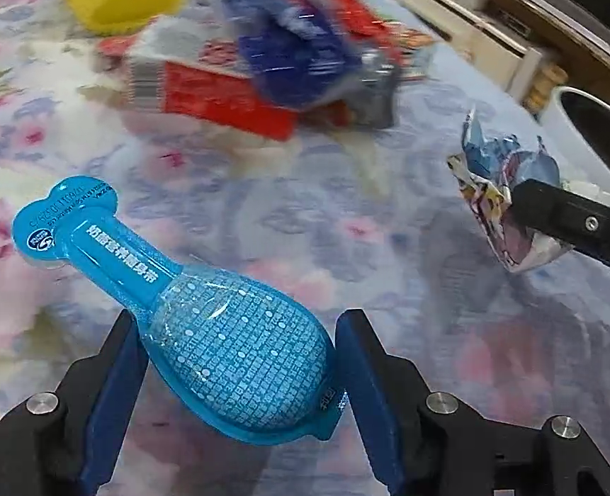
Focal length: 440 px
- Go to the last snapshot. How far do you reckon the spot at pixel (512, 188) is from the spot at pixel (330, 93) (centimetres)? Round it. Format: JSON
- {"result_cm": 8}
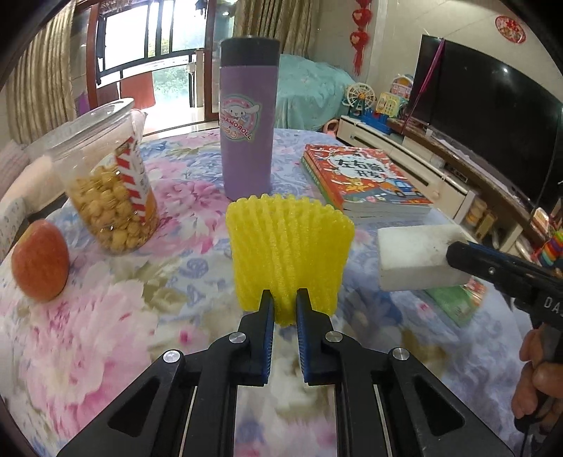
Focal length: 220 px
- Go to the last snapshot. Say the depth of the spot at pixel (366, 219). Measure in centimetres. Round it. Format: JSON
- {"result_cm": 20}
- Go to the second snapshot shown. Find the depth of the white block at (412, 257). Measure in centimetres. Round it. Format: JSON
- {"result_cm": 12}
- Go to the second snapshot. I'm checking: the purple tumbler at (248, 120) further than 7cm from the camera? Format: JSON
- {"result": true}
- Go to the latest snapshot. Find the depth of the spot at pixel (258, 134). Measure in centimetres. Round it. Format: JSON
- {"result_cm": 16}
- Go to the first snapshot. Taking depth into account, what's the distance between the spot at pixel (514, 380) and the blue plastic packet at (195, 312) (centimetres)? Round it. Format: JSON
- {"result_cm": 13}
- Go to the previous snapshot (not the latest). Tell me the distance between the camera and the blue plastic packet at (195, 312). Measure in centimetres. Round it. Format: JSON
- {"result_cm": 10}
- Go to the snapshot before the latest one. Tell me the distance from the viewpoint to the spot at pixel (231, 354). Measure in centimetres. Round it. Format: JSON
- {"result_cm": 9}
